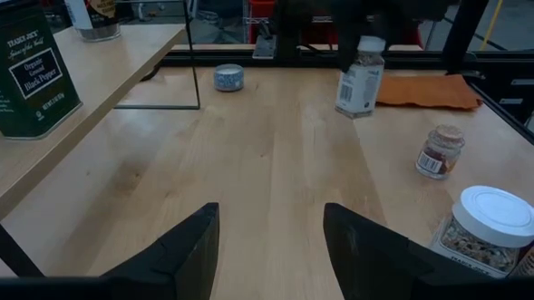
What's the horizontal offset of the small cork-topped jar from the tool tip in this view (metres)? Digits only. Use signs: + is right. +0.228
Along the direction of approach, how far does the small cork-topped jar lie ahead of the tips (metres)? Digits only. 0.251
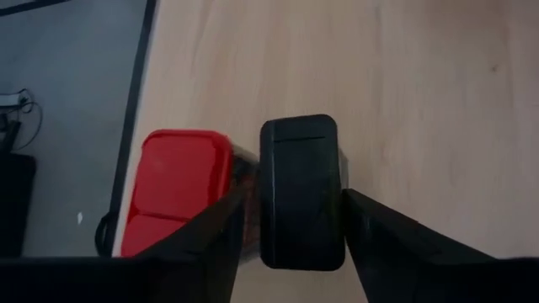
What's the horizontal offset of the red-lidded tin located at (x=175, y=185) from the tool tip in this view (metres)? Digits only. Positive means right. -0.049
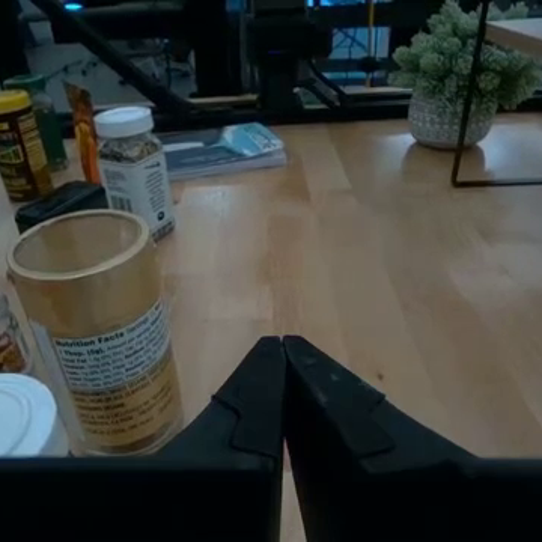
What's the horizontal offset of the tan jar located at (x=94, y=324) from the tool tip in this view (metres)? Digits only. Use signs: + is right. -0.066
